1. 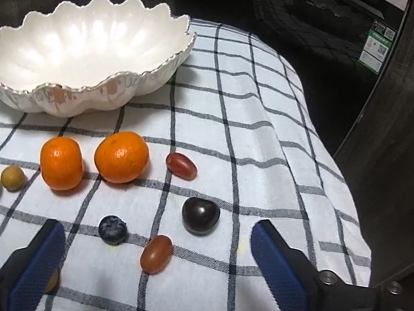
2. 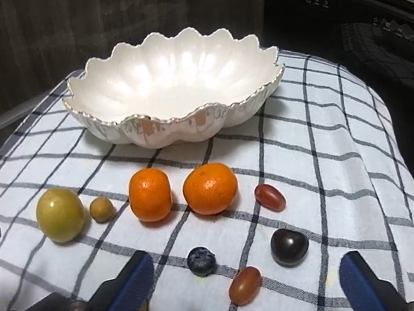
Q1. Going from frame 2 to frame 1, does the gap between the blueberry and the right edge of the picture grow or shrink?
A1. Grow.

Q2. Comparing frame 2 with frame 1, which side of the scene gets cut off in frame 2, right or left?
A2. Right.

